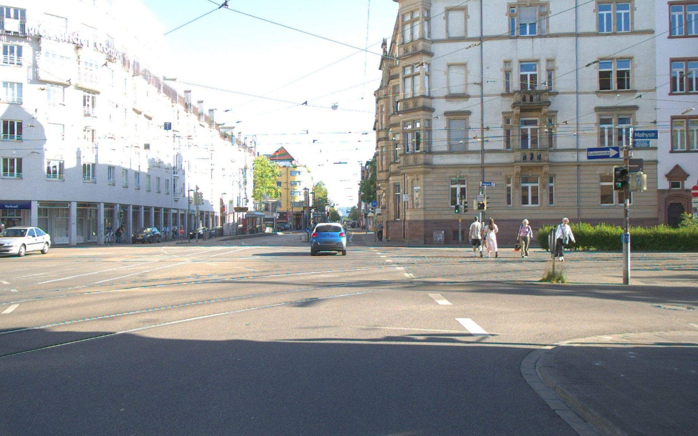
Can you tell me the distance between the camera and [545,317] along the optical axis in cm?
1031

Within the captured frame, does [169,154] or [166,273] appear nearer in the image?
[166,273]

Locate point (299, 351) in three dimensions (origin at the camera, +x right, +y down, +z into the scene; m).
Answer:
(-0.60, 1.55, 7.44)

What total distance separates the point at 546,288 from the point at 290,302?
6.26 meters

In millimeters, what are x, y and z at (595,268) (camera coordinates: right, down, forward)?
(8015, 1583, 19790)

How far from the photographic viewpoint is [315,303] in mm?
11638

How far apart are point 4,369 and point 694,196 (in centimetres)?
3187

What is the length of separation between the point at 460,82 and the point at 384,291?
110ft

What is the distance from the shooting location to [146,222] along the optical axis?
72167 millimetres

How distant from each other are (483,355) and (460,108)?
38591 millimetres

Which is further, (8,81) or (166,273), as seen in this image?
(8,81)

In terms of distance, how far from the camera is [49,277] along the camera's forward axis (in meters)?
18.7

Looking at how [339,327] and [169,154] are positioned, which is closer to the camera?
[339,327]

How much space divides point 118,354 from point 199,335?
1.28 meters

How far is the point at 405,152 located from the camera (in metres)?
45.4

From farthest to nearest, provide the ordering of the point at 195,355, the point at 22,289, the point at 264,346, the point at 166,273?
1. the point at 166,273
2. the point at 22,289
3. the point at 264,346
4. the point at 195,355

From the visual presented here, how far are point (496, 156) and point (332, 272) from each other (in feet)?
90.1

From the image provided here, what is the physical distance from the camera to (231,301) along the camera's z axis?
12.4 meters

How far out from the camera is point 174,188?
73174 millimetres

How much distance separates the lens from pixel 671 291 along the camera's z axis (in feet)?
46.6

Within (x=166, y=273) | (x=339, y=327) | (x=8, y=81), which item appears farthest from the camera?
(x=8, y=81)

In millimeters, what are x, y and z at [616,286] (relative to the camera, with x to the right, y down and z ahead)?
(6545, 1604, 14873)

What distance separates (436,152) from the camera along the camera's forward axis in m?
44.4
